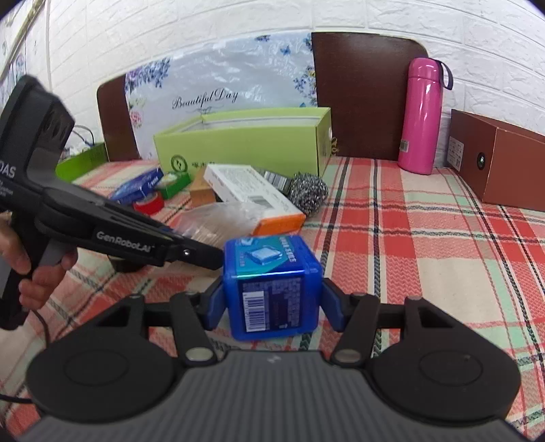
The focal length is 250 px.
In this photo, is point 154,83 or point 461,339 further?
point 154,83

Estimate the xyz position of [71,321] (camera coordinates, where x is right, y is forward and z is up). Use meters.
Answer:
(-0.192, 0.169, -0.096)

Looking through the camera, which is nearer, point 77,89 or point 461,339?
point 461,339

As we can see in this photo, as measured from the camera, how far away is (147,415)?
0.033 meters

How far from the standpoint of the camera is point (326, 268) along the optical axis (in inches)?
8.74

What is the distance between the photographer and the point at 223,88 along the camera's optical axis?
1.523ft

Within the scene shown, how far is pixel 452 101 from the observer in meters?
0.356

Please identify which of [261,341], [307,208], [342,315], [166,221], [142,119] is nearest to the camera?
[342,315]

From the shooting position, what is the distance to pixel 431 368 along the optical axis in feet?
0.145

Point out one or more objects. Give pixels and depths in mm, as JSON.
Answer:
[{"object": "blue cube-shaped box", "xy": [273, 289], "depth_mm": 121}]

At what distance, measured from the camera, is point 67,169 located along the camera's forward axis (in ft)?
1.790

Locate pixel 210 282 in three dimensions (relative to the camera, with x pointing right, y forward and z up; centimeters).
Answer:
(-5.6, 21.7, -5.6)

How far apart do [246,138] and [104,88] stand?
1.905ft

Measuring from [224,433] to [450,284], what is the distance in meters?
0.223

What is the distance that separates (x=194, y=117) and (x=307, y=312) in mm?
484

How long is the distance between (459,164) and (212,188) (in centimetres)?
39.9

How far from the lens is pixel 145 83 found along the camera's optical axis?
50.0 centimetres

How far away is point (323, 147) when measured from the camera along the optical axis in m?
0.365
